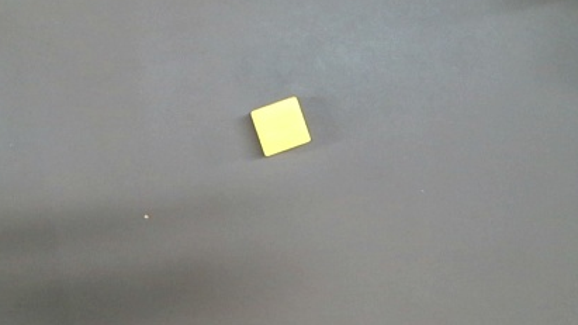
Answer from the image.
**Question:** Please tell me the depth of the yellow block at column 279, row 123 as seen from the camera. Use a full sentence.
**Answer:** From where the picture was taken, the yellow block at column 279, row 123 is about 55.6cm away.

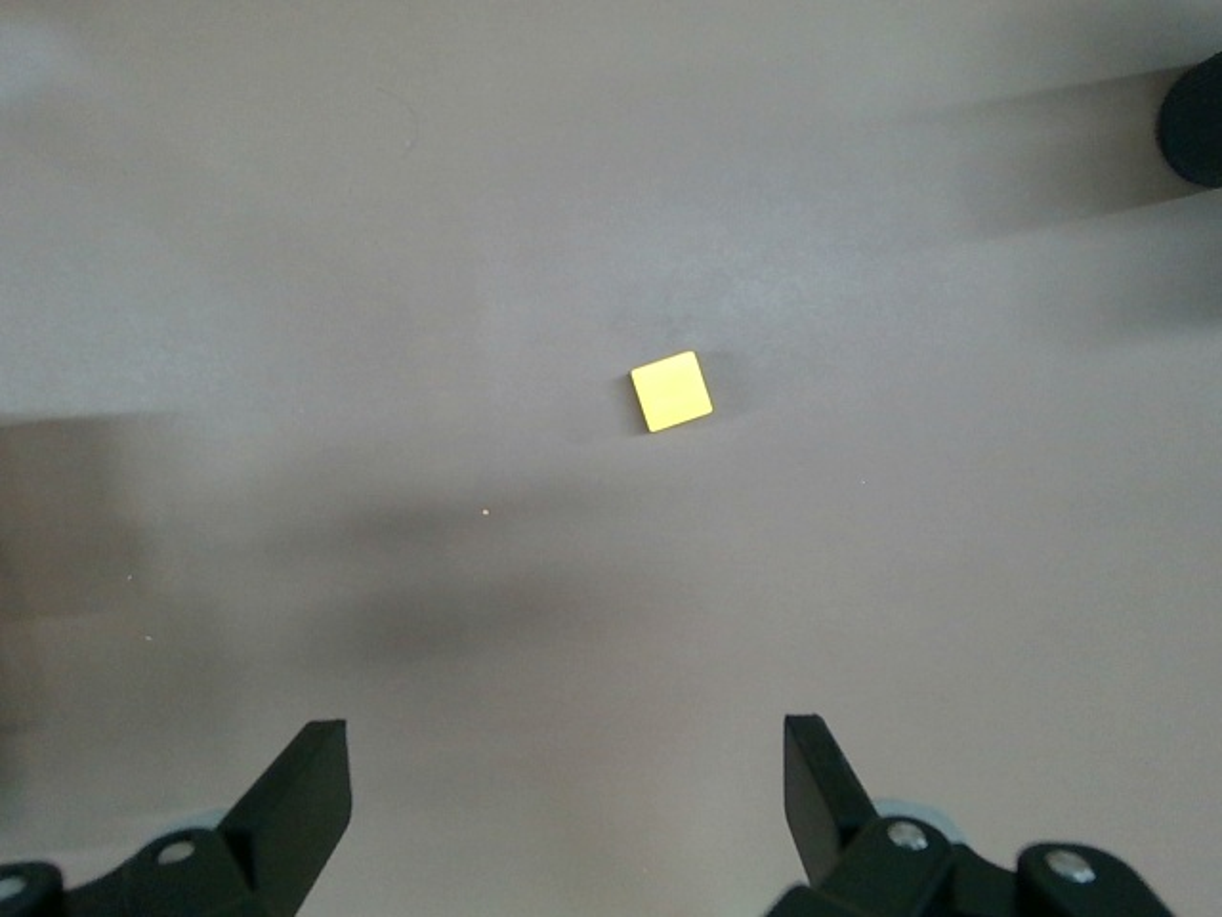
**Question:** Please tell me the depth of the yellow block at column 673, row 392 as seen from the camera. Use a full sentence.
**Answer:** From where the picture was taken, the yellow block at column 673, row 392 is about 55.3cm away.

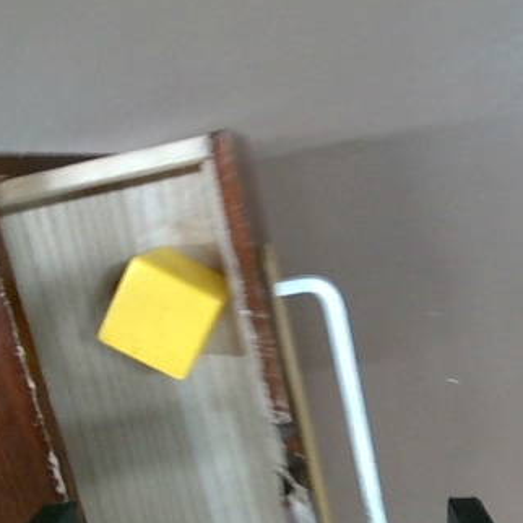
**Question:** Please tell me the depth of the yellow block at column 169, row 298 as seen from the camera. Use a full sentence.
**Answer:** From where the picture was taken, the yellow block at column 169, row 298 is about 30.2cm away.

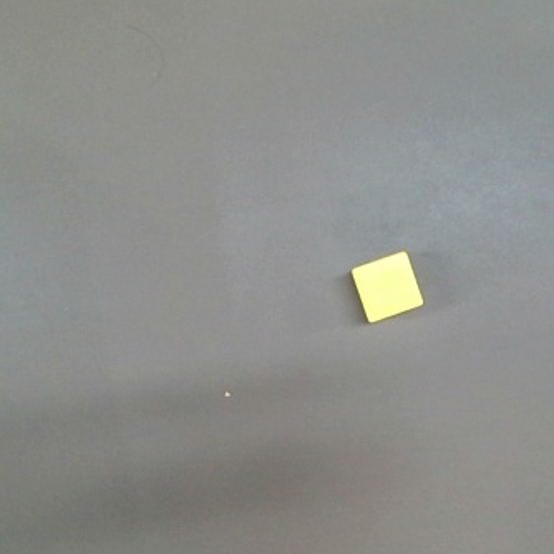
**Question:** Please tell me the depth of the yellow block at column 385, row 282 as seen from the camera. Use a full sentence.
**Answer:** From where the picture was taken, the yellow block at column 385, row 282 is about 54.9cm away.

